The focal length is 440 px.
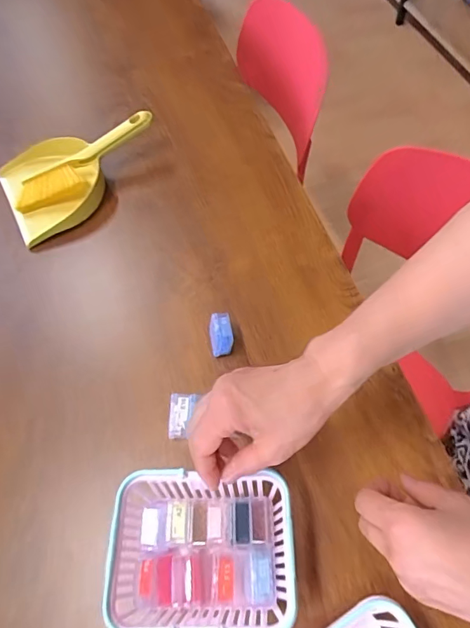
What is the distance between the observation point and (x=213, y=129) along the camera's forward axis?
29.59 inches

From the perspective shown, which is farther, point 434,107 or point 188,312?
point 434,107

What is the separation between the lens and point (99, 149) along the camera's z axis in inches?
26.62

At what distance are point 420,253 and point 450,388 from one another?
53.1 centimetres

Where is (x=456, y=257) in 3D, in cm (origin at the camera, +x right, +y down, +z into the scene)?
(16.3, -4.2, 32.5)

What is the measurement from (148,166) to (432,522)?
0.625 meters

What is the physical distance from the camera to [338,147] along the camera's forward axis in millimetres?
1752

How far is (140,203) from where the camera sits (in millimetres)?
687

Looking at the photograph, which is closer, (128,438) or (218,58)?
(128,438)

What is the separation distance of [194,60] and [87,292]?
1.670 ft

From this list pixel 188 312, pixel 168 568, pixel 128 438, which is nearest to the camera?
pixel 168 568

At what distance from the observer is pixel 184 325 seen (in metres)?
0.584

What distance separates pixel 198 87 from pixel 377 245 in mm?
433

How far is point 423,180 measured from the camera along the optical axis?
0.693m

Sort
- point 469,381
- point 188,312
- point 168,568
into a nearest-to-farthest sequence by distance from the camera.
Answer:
point 168,568, point 188,312, point 469,381

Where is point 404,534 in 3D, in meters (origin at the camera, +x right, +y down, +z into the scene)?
(0.115, 0.150, 0.302)

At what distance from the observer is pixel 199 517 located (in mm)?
452

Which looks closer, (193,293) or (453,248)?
(453,248)

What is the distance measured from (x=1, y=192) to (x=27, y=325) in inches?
9.86

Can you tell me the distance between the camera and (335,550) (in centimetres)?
45.3

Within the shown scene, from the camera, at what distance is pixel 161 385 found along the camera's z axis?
55.3cm

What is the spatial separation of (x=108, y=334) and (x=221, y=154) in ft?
1.164

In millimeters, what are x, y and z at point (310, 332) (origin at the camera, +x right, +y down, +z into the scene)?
(96, 23, 560)
